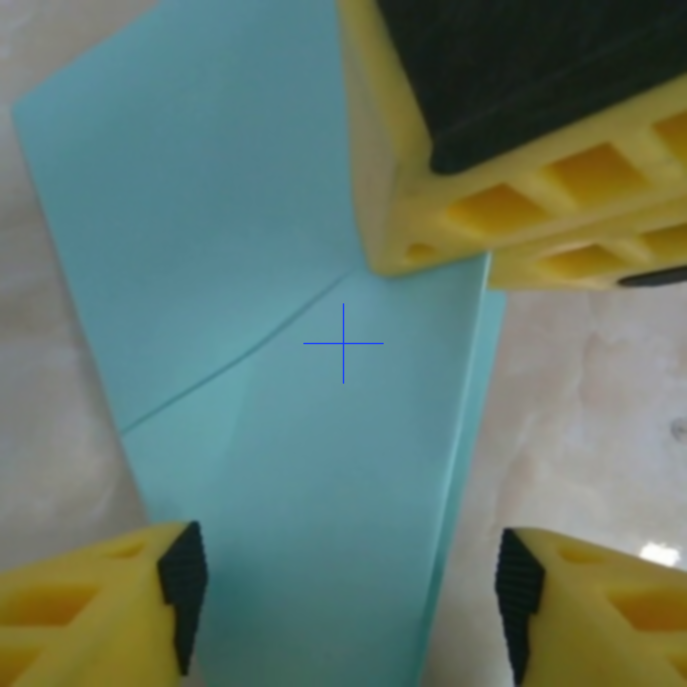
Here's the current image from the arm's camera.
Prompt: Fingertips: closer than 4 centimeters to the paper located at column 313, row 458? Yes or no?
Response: yes

